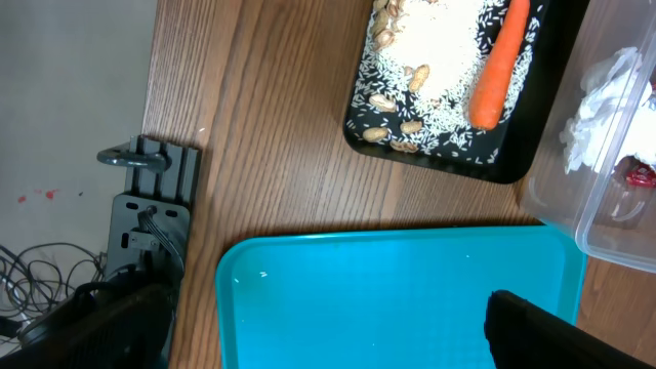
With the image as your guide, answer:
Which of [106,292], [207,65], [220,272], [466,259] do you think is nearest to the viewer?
[106,292]

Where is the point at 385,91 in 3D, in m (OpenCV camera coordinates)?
(0.055, -0.091, 0.324)

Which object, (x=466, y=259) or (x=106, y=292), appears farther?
(x=466, y=259)

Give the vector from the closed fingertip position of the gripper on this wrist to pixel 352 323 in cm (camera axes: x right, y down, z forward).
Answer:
(2.7, 12.5, 28.8)

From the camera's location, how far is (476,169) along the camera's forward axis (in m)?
0.352

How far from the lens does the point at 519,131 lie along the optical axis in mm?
338

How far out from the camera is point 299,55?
31.3 centimetres

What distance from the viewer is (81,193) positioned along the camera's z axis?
1.106 meters

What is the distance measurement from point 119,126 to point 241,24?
97.0 centimetres

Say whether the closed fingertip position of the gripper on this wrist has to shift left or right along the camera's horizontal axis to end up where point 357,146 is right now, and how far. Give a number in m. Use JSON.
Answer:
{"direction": "right", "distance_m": 0.028}

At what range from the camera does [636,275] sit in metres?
0.409

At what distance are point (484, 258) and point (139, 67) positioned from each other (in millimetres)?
1105

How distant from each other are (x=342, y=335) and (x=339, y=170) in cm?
19.4

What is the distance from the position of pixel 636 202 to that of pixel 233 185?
17.83 inches

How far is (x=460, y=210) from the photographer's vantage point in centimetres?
36.5

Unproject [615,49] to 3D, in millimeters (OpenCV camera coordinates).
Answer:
(291, -138, 335)

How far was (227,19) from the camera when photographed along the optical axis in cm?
30.0

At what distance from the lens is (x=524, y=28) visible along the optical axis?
31.2 centimetres

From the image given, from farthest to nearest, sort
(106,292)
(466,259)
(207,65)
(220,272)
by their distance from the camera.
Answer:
(466,259) → (220,272) → (207,65) → (106,292)

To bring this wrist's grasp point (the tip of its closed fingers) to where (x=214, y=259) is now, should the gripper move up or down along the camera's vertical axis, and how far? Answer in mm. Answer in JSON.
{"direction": "down", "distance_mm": 45}

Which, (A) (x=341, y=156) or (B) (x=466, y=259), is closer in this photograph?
(A) (x=341, y=156)

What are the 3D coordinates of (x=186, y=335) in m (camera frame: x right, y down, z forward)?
(-0.159, 0.166, 0.366)

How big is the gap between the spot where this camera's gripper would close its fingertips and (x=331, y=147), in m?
0.251

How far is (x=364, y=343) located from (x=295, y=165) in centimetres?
22.6

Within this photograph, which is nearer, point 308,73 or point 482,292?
point 308,73

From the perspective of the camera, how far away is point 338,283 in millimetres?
370

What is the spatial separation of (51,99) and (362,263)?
1.180 m
